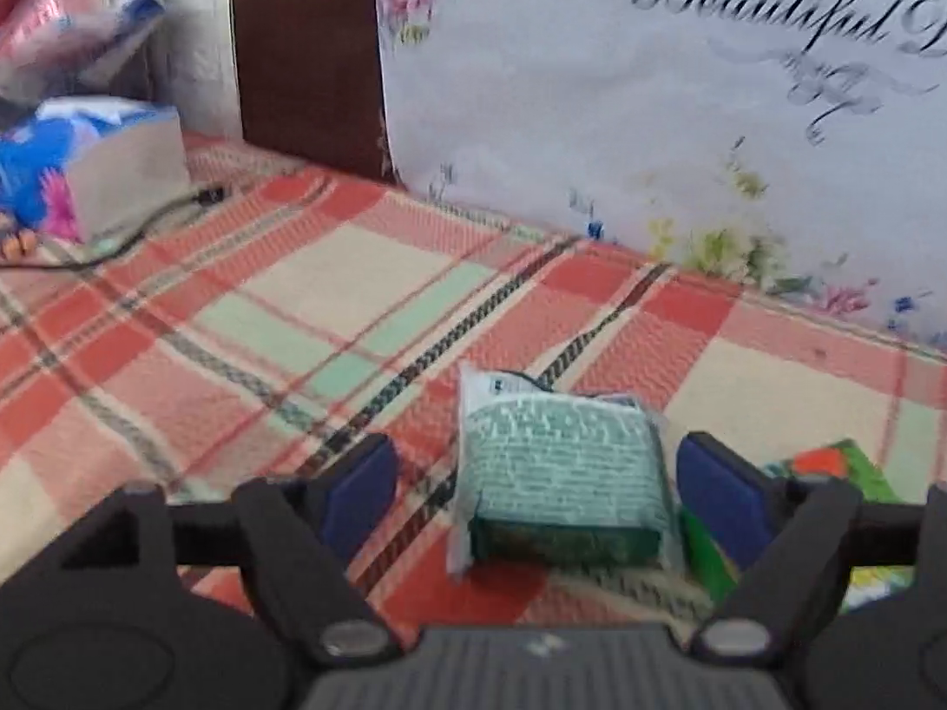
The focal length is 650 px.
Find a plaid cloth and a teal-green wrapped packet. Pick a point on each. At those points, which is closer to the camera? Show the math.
Plaid cloth: pixel (181, 357), depth ≈ 23.3 cm
Teal-green wrapped packet: pixel (560, 479), depth ≈ 15.6 cm
Depths: 15.6 < 23.3
Closer: teal-green wrapped packet
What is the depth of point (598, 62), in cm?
28.4
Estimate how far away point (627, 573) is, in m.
0.165
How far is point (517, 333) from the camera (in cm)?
25.2
